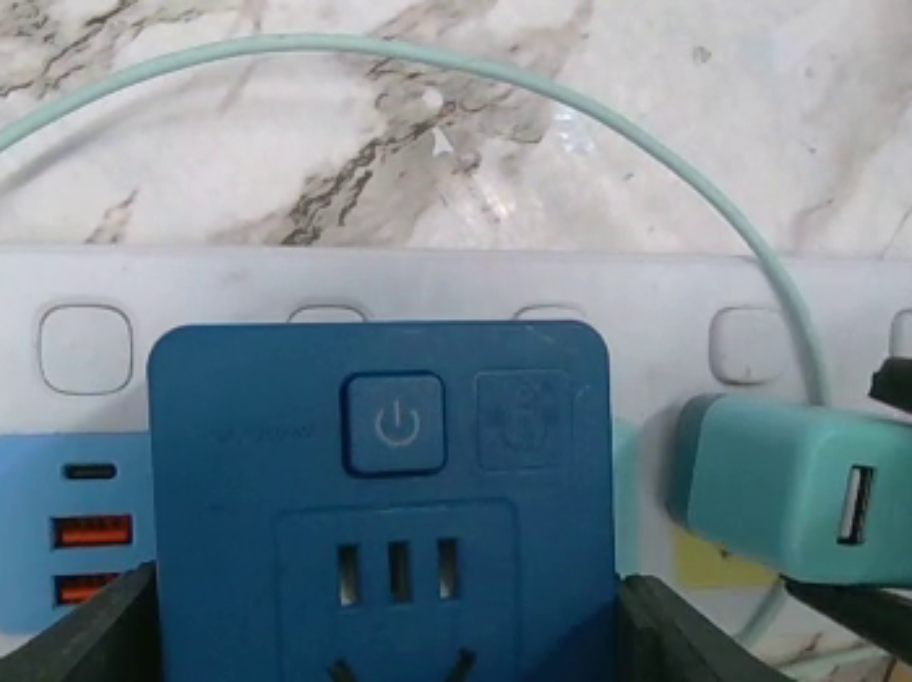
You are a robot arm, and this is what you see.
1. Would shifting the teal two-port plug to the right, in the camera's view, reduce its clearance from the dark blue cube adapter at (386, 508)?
No
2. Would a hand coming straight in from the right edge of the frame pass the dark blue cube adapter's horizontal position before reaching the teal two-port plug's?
No
